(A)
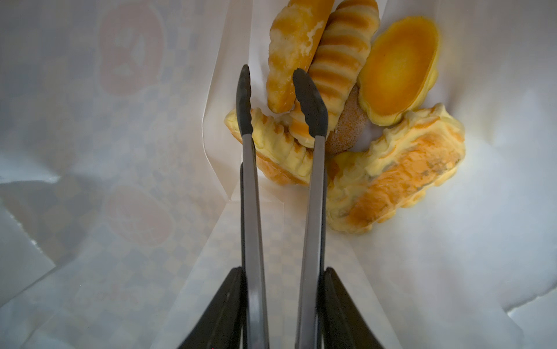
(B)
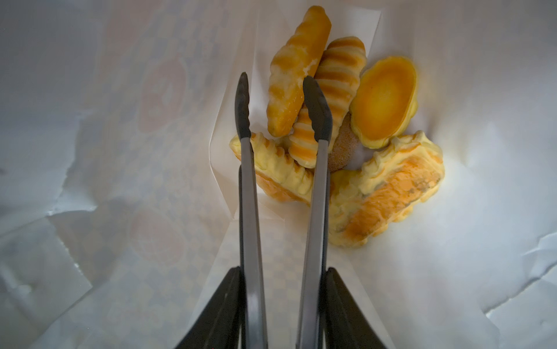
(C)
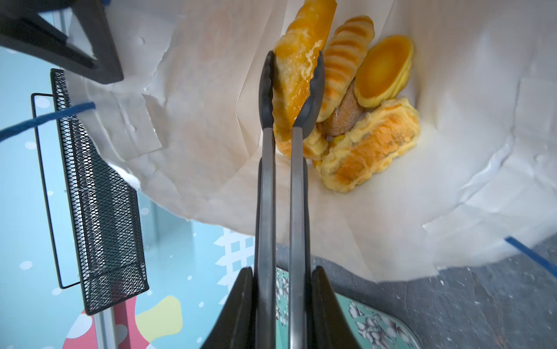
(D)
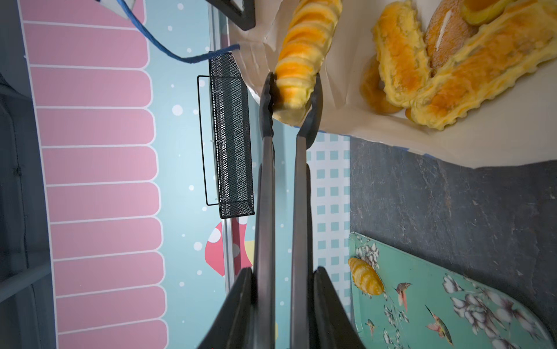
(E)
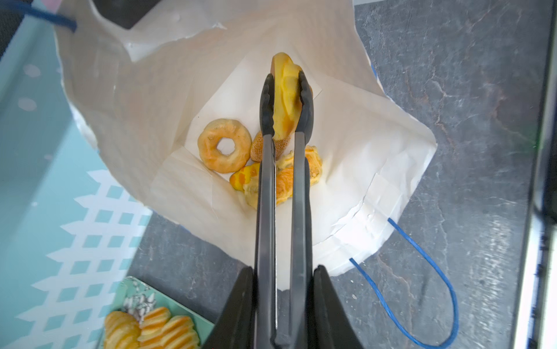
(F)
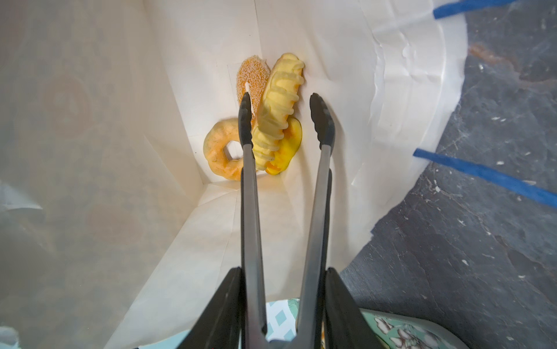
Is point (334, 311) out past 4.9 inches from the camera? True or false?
false
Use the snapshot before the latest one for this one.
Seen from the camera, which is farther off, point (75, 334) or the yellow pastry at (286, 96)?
point (75, 334)
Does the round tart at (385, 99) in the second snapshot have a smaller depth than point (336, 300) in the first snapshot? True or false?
false
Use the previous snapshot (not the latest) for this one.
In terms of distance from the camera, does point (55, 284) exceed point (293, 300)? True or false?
true
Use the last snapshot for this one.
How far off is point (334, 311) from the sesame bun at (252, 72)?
10.0 inches
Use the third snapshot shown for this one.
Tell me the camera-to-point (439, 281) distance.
10.5 inches
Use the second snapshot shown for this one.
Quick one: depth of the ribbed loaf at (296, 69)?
7.0 inches
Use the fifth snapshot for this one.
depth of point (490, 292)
9.2 inches
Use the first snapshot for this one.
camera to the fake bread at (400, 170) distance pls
5.9 inches
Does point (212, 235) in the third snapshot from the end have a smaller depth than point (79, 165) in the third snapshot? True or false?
false
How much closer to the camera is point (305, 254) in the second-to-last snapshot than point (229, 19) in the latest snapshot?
6.8 inches
